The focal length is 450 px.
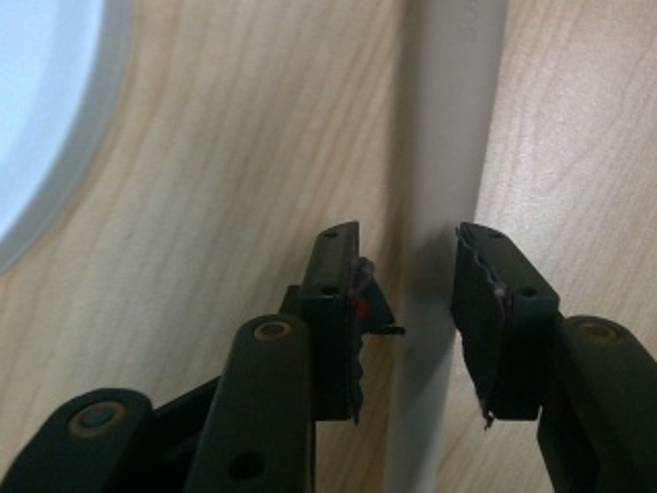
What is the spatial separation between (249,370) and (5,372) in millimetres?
108

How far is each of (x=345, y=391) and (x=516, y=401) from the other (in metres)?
0.029

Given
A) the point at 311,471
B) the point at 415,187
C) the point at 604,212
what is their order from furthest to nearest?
the point at 604,212, the point at 415,187, the point at 311,471

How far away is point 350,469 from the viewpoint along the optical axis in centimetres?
12.9

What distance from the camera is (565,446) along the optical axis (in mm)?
63

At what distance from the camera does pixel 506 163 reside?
12.2 centimetres

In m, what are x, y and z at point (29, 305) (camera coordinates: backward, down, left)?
(-0.133, 0.017, 0.084)

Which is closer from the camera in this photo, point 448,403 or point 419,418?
point 419,418

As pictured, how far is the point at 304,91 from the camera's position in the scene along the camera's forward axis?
0.413ft

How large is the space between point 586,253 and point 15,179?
6.08 inches

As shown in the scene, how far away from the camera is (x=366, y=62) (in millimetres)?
124

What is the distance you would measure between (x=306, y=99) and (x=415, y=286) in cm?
6.2

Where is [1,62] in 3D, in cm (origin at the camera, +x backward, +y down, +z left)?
(-12.0, -4.7, 8.3)

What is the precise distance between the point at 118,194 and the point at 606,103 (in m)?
0.141

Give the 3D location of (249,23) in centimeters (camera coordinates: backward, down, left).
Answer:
(-12.6, -6.2, 2.2)

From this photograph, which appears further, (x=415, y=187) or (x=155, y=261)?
(x=155, y=261)

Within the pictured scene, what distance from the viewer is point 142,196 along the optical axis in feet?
0.425

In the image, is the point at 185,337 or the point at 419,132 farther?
the point at 185,337

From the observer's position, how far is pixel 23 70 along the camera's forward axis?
12.0cm

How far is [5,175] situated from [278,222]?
6.9 cm

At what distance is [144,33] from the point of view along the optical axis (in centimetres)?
12.8

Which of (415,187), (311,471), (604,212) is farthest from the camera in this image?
(604,212)

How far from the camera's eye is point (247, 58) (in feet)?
0.415
